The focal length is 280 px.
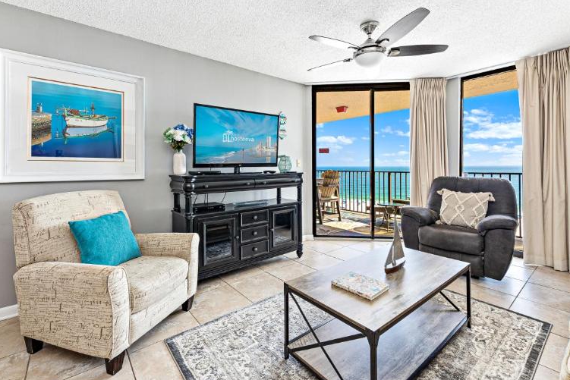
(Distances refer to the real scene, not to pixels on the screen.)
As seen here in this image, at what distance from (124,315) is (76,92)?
6.51ft

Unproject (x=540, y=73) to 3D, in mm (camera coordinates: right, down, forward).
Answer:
(2908, -1334, 2975)

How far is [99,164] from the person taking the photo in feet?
8.82

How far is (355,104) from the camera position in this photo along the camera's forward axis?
5.33 meters

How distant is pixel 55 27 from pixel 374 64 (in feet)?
8.87

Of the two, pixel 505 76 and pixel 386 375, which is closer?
pixel 386 375

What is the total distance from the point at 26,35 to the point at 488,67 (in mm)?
4814

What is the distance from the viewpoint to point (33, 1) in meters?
2.20

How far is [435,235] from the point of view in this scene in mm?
2855

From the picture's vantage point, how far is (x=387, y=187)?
540 centimetres

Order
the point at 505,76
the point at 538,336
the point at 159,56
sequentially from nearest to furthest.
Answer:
the point at 538,336, the point at 159,56, the point at 505,76

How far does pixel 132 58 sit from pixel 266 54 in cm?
133

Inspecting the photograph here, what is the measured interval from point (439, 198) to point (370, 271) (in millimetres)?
2015

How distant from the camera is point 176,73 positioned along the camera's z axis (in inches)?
120

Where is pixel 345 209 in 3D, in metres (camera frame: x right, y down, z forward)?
(1.39, 0.42, 6.33)

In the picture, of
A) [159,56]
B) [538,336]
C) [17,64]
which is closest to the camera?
[538,336]

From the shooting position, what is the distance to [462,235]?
2695 mm

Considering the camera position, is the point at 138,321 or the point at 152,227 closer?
the point at 138,321

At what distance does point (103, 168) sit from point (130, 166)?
0.21m

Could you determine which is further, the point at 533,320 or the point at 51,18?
the point at 51,18

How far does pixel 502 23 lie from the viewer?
2.31m

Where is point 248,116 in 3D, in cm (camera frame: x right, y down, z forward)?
(-43, -91, 343)

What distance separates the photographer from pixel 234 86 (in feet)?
11.5
